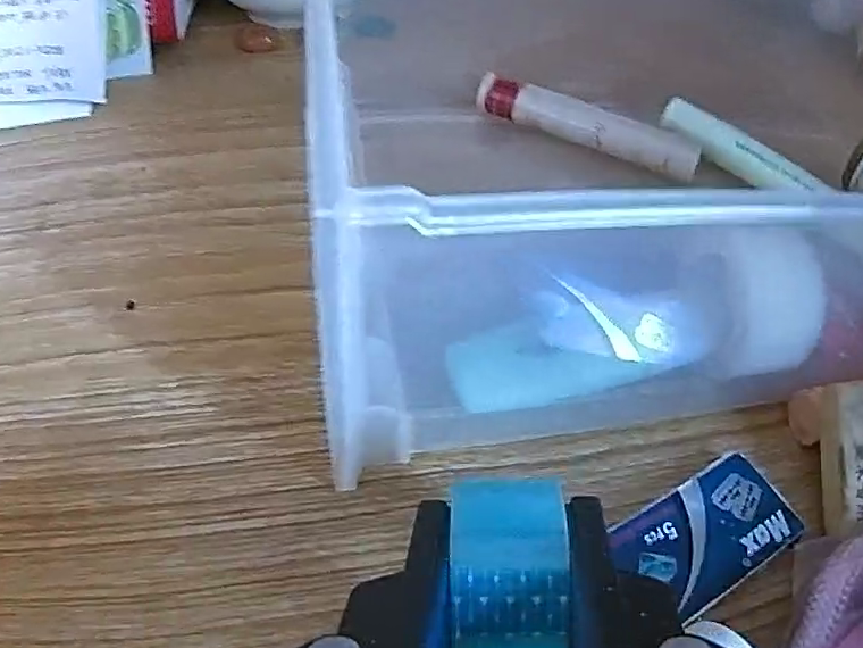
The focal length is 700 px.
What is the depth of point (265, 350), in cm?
17.1
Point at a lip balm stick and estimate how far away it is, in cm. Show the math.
Position in the image: (514, 101)
Opposite edges: (479, 87), (698, 164)
Apparent size = sqrt((698 - 479)^2 + (164 - 87)^2) = 232 px
Physical size ≈ 8.3 cm
Distance from the camera = focal length * physical size / apparent size = 700 * 8.3 / 232 = 25.0 cm
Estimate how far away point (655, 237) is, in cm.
11.6
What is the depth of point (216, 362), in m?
0.166
